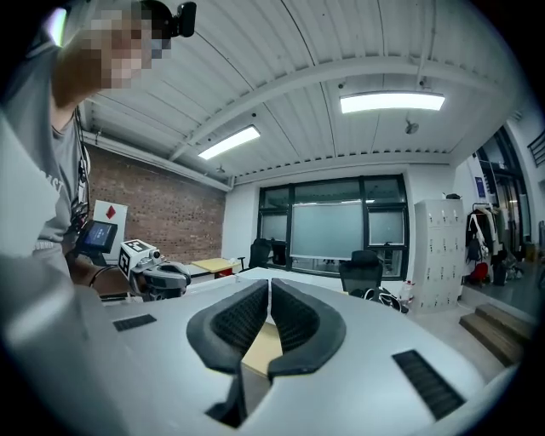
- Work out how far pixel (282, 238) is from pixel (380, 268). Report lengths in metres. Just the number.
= 2.36
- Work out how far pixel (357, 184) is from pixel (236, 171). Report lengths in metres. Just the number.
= 3.10
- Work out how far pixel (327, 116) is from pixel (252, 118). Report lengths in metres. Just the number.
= 1.08
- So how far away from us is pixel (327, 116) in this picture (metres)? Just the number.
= 1.47
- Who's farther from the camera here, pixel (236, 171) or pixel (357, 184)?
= pixel (236, 171)
